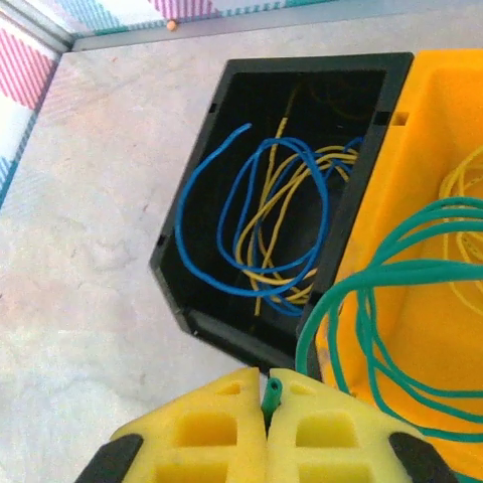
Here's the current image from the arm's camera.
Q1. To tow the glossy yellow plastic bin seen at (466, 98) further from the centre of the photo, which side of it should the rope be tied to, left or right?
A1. right

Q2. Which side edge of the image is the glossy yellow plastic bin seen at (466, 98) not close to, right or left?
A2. left

